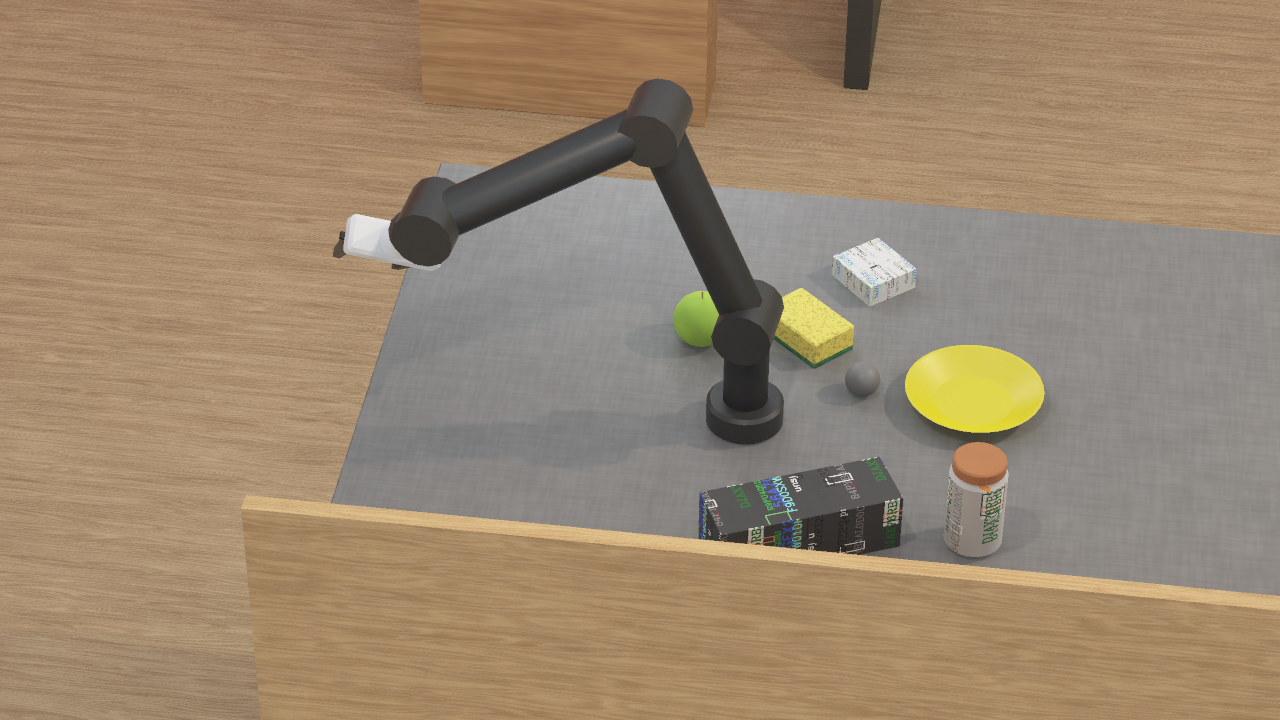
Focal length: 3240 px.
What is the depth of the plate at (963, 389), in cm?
363.9
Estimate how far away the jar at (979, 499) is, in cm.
340.8
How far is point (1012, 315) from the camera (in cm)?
377.9
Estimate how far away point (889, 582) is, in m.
3.07
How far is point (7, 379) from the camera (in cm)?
501.9
